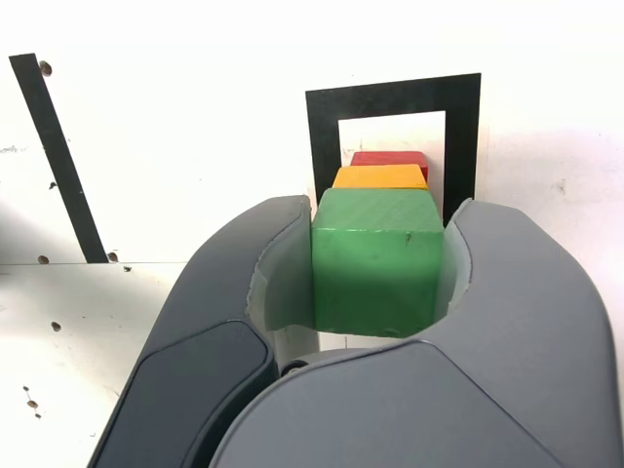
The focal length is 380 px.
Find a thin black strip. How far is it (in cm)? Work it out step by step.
Position in the image: (24, 63)
Endpoints: (21, 55), (96, 262)
Apparent span = √((96 − 21)² + (262 − 55)²) = 220 px
Physical span ≈ 14.8 cm
Distance = focal length × physical span ÷ apparent span = 380 × 14.8 ÷ 220 = 25.6 cm
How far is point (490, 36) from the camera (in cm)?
19.7
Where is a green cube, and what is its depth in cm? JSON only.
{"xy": [375, 236], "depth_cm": 11.0}
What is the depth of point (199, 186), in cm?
25.7
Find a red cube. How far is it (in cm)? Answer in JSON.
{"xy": [363, 158], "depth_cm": 21.6}
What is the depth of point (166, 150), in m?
0.251
